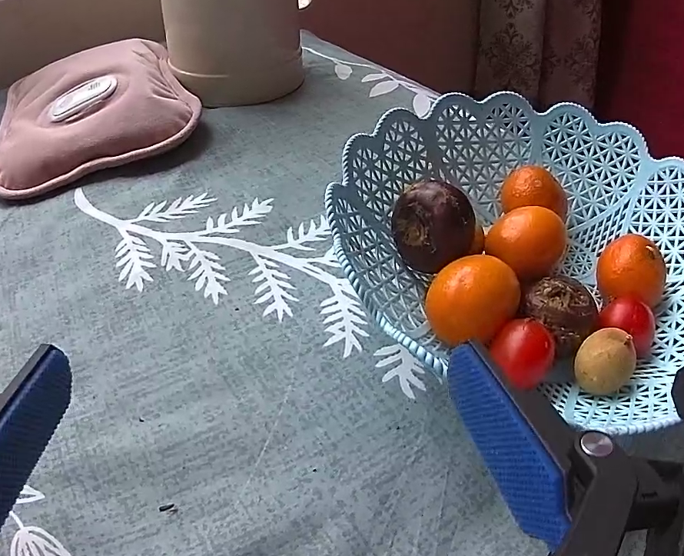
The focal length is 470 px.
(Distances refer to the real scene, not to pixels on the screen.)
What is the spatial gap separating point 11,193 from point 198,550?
0.838 ft

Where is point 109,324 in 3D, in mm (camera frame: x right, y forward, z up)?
(-108, 203, -24)

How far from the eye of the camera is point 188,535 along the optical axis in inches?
5.60

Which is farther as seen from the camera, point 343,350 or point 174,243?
point 174,243

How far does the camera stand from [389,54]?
0.78 meters

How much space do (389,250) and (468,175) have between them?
0.08 metres

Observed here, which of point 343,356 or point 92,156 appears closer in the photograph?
point 343,356

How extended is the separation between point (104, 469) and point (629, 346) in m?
0.21

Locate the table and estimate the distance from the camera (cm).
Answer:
[187, 474], 15.9 cm

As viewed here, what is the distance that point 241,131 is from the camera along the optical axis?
12.79 inches

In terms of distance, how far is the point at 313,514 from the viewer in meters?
0.15

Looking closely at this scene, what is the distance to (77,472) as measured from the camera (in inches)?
5.96

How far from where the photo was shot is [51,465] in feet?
0.50

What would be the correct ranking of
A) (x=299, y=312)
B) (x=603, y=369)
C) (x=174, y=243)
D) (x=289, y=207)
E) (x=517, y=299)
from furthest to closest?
(x=289, y=207), (x=174, y=243), (x=299, y=312), (x=517, y=299), (x=603, y=369)

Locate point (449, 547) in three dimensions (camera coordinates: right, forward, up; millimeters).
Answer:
(41, 143, -94)

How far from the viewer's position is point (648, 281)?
19.3 centimetres

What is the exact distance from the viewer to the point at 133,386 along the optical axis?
183 mm

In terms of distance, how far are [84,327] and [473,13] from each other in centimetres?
93.2
